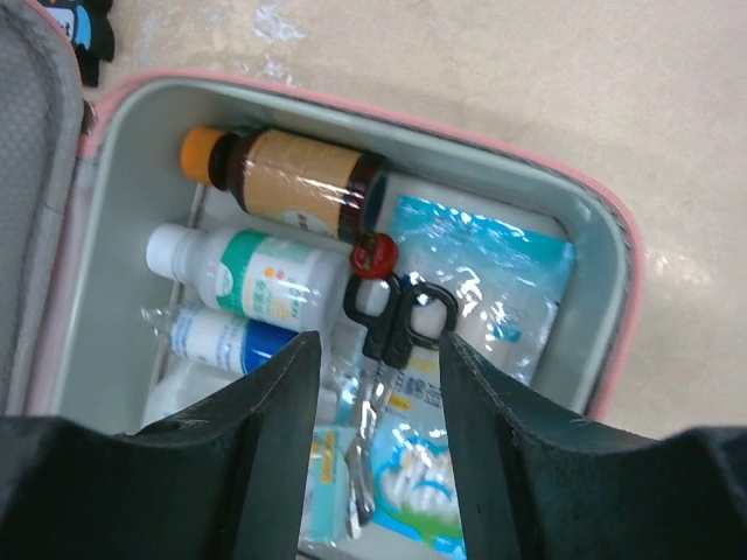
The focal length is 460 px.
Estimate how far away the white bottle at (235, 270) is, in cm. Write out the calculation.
Real size ~ 10.2 cm
Opposite edges: (147, 247), (341, 298)
Size in the image = sqrt((341 - 147)**2 + (298 - 247)**2) = 201 px
Depth = focal length * real size / size in the image = 460 * 10.2 / 201 = 23.3 cm
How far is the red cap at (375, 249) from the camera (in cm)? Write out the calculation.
Real size ~ 2.4 cm
Opposite edges: (367, 278), (381, 233)
Size in the image = sqrt((381 - 367)**2 + (278 - 233)**2) = 47 px
Depth = focal length * real size / size in the image = 460 * 2.4 / 47 = 23.5 cm
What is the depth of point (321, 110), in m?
0.177
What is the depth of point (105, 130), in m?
0.189
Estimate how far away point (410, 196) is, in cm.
23.9
